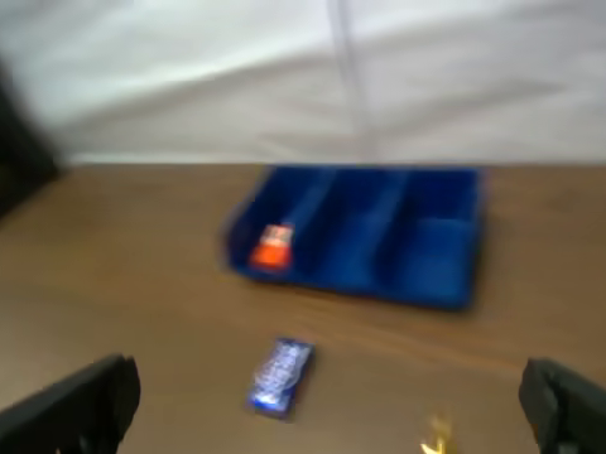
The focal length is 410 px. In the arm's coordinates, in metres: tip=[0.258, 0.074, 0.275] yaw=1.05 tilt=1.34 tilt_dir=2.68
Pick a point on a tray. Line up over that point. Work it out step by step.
Tray: at (437, 284)
Where the gripper would land: below the picture
Offset right in the picture ≈ 0.042 m
Offset up in the picture ≈ 0.255 m
Picture right, in the arm's axes = (cos(yaw), sin(yaw)) = (cos(1.05), sin(1.05)) = (0.498, 0.867)
Picture up, in the arm's axes = (-sin(yaw), cos(yaw)) = (-0.867, 0.498)
Move = offset right × picture right + offset up × picture up = 0.042 × (0.498, 0.867) + 0.255 × (-0.867, 0.498) = (-0.200, 0.163) m
Goal = tip + move = (0.258, 0.074) + (-0.200, 0.163) = (0.058, 0.237) m
Distance to move = √((-0.200)² + 0.163²) = 0.258 m
Already lined up (within 0.02 m)? 0.258 ≥ 0.02, so no
